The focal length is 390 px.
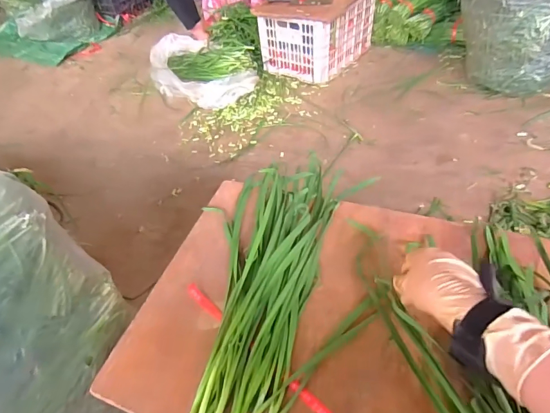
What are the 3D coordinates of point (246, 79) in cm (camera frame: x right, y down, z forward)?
(-12.4, -54.9, 166.5)

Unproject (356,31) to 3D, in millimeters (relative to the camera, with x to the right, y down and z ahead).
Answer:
(367, -794, 1782)

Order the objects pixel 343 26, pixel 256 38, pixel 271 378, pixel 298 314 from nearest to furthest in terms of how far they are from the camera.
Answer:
pixel 271 378, pixel 298 314, pixel 343 26, pixel 256 38

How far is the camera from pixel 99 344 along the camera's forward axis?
2.061 feet

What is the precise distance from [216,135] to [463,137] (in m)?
0.894

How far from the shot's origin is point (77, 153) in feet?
4.698

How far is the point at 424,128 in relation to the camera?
4.701 feet

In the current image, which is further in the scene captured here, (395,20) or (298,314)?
(395,20)

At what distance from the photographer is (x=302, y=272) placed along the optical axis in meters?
0.548

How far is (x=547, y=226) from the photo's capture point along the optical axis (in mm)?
1072

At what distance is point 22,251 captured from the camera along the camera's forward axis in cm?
52.5

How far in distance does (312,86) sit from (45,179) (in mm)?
1129

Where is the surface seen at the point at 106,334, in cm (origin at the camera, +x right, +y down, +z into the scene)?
(-28.8, 21.9, 64.2)

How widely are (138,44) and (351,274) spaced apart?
2186 mm

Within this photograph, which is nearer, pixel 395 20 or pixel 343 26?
pixel 343 26

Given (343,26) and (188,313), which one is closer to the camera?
(188,313)

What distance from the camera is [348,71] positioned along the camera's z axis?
1.806 metres

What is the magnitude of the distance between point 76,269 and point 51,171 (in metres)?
0.876

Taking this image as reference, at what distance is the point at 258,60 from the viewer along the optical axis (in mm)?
1851

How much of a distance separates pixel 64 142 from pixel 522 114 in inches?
69.86

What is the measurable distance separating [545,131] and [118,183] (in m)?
1.482

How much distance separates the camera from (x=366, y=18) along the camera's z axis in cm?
181.5

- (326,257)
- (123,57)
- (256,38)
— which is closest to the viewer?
(326,257)
